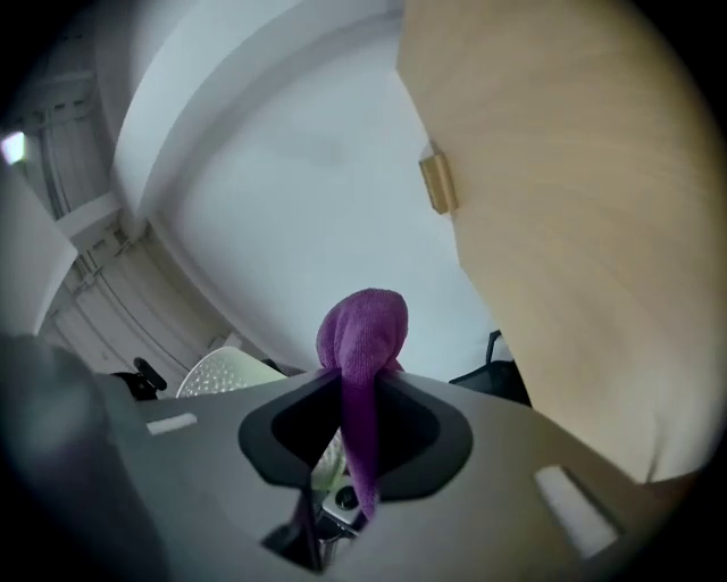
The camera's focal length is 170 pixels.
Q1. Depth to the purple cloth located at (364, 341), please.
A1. 3.9 inches

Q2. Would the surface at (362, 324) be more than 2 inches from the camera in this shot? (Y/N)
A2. Y

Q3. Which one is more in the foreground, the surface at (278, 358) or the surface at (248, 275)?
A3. the surface at (248, 275)

